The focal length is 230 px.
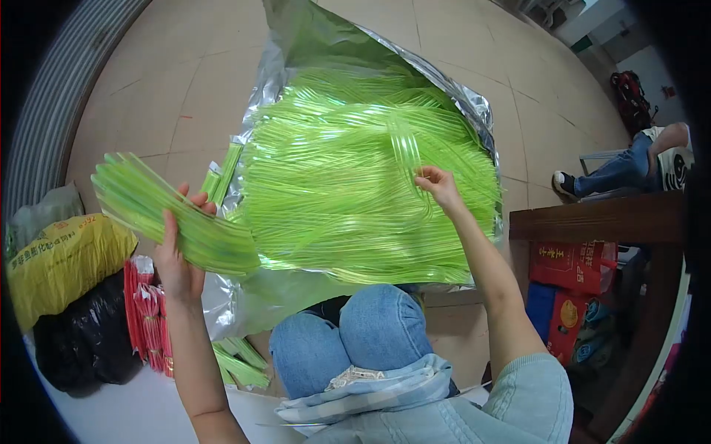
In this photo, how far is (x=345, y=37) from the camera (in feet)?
1.84

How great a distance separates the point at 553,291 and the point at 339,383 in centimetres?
86.6

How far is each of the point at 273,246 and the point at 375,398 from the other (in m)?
0.51

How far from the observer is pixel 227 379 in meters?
0.63

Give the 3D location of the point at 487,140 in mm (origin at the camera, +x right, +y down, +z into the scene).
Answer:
(447, -267, 619)

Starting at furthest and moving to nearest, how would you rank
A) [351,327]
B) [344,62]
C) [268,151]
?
[344,62]
[268,151]
[351,327]

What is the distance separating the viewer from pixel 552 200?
0.76m

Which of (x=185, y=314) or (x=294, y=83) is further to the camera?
(x=294, y=83)

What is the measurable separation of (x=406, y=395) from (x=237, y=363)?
0.71 metres

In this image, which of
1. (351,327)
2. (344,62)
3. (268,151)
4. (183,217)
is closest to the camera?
(183,217)

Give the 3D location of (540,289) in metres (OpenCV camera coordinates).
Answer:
(0.744, 0.267, 0.638)

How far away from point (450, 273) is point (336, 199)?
382 mm

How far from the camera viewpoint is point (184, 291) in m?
0.20

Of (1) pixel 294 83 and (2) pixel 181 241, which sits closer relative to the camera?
(2) pixel 181 241

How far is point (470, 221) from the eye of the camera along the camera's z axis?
378 millimetres

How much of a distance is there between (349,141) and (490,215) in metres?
0.48

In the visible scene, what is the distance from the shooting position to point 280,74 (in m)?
0.67

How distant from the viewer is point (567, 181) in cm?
72.3

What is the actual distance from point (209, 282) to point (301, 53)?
0.80m

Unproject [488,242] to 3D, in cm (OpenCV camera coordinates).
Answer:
(24.1, 3.7, 35.1)

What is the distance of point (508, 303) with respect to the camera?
0.903 ft

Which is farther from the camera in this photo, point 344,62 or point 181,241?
point 344,62

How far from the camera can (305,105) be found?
62.1 cm
